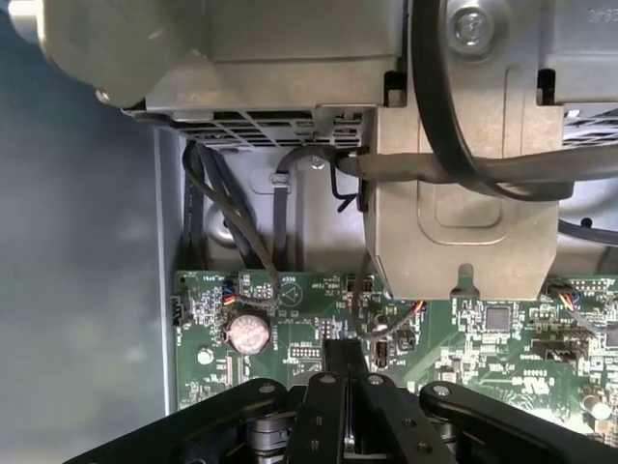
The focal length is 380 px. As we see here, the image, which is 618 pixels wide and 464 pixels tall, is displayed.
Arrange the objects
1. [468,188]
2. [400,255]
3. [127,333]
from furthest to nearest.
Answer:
1. [127,333]
2. [400,255]
3. [468,188]

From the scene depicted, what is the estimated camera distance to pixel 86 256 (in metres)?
0.18

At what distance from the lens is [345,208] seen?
0.20 metres

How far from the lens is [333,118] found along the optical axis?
0.12m

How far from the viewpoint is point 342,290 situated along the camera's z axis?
7.44 inches

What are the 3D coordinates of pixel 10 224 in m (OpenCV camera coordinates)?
(-0.152, -0.006, 0.191)

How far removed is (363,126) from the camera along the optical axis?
12.2cm

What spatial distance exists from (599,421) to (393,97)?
0.645 ft

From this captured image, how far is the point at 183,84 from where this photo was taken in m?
0.10

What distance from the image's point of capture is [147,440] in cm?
8.3

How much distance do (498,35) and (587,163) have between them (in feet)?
0.15

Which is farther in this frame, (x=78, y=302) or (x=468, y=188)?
(x=78, y=302)

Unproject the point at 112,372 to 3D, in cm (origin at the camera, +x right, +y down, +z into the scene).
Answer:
(-9.8, 6.8, 18.9)

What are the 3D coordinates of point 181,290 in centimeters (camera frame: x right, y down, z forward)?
(-6.5, 2.7, 19.3)

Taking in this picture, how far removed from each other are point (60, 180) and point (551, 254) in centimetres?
20.6

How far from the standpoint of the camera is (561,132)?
0.324 feet

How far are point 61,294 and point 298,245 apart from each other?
0.12m

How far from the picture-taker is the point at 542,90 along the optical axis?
0.10m

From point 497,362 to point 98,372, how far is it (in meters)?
0.20

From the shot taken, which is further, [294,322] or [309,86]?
[294,322]

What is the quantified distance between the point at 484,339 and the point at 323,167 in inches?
4.66

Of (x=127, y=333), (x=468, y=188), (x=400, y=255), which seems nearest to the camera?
(x=468, y=188)

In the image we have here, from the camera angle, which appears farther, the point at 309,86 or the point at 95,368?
the point at 95,368
